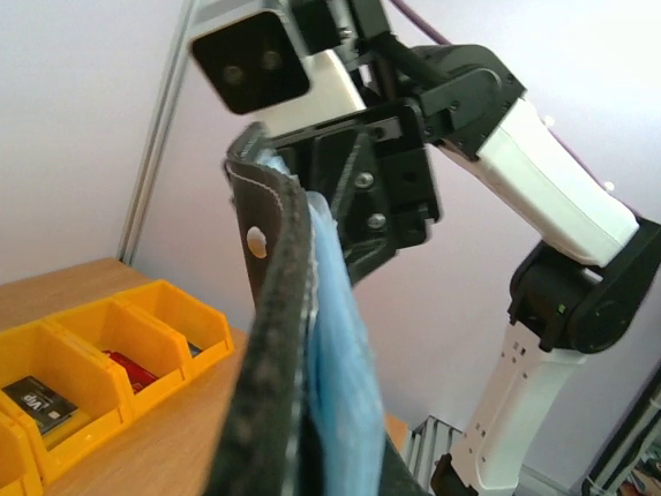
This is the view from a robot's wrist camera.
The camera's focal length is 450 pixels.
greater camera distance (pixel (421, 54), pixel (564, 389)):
Pixel (564, 389).
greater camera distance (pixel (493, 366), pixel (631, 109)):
Pixel (493, 366).
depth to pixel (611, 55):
66.0 centimetres.
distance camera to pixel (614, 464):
75.4 centimetres.
